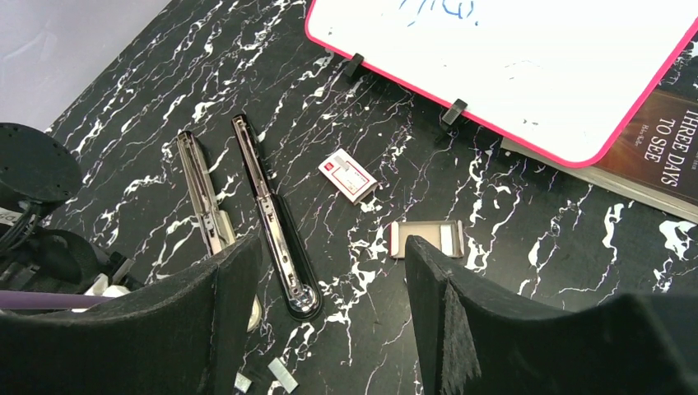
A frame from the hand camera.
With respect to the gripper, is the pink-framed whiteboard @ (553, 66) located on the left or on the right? Right
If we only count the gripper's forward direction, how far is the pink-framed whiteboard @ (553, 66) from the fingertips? 23.4 centimeters
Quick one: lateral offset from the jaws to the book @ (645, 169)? 31.2 centimeters right
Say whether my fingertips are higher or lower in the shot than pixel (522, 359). Higher
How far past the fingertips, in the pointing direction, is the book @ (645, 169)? 17.0 centimeters
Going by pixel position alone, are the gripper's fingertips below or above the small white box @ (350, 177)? Below
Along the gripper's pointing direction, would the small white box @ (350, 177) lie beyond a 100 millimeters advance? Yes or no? Yes
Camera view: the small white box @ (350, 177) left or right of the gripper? Right
